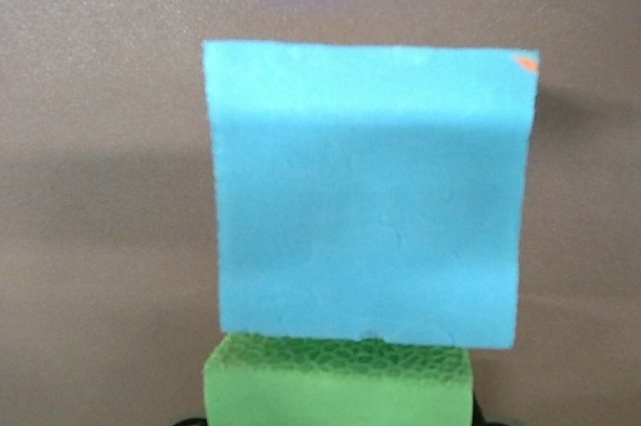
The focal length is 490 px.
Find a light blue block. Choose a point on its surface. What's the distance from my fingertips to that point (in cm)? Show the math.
Where the fingertips would meet: at (357, 402), depth ~ 16.4 cm
Light blue block: at (372, 161), depth ~ 8.6 cm
Ahead = object depth - fingertip depth = 8.6 - 16.4 = -7.8 cm
Right of the fingertips ~ 0.8 cm
Down from the fingertips ~ -7.3 cm
Total distance = sqrt(ahead**2 + right**2 + down**2) = sqrt((-7.8)**2 + 0.8**2 + (-7.3)**2) = 10.7 cm
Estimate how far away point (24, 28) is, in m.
0.143
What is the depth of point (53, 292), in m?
0.165
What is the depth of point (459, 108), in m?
0.083
